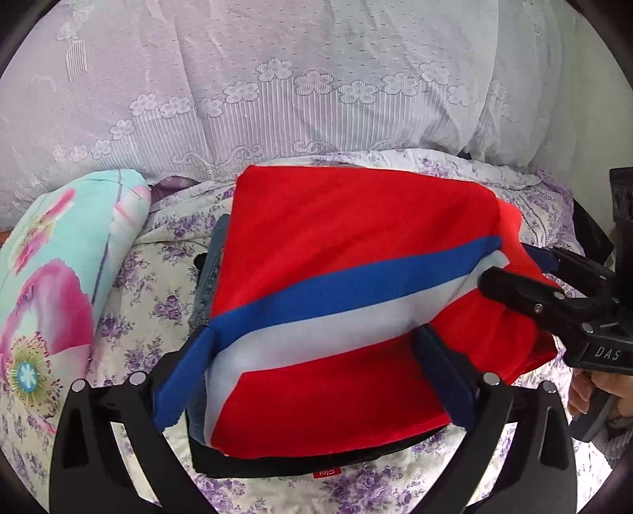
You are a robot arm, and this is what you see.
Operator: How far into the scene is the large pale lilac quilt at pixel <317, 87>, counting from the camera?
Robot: approximately 27.4 cm
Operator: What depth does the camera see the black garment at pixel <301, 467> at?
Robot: approximately 11.6 cm
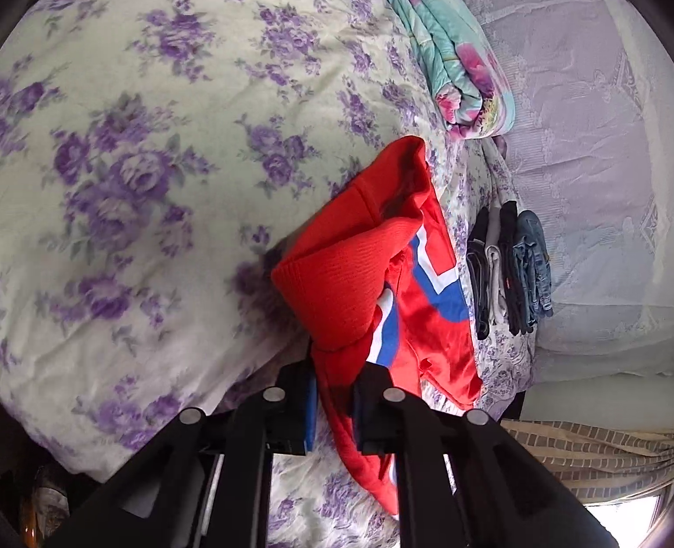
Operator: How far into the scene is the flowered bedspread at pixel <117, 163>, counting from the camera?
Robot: approximately 7.7 cm
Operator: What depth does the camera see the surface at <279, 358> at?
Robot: approximately 14.8 cm
